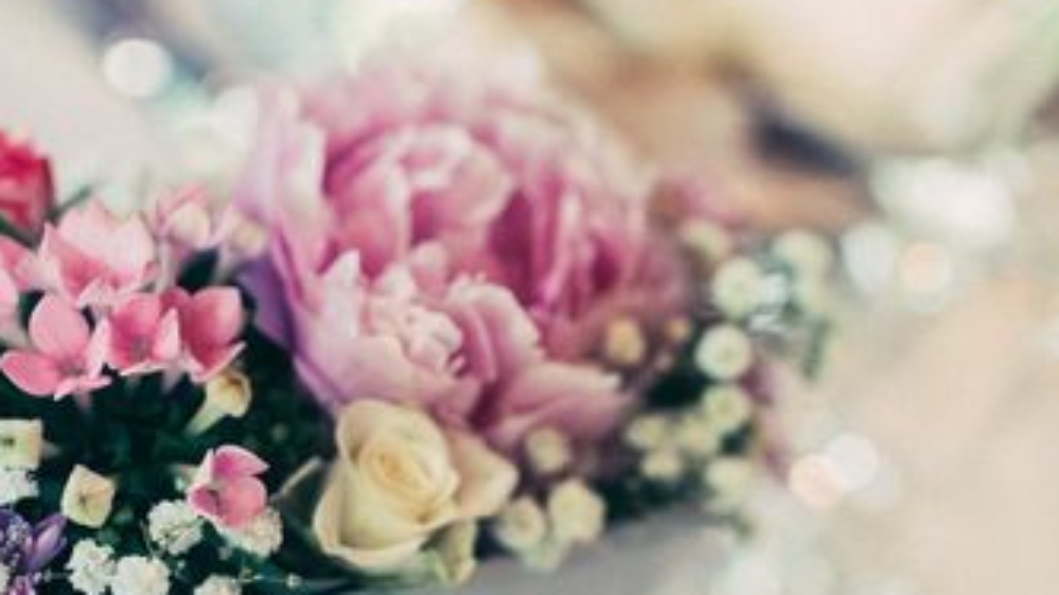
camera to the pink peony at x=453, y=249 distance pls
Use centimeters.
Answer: 47.7 cm
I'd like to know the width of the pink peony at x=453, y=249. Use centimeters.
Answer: 10.4 cm
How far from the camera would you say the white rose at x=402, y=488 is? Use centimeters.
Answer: 44.5 cm
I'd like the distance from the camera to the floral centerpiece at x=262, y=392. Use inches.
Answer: 18.6 in
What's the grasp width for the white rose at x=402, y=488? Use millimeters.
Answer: 43 mm
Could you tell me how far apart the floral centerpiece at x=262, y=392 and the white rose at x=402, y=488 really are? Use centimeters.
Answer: 4.9 cm
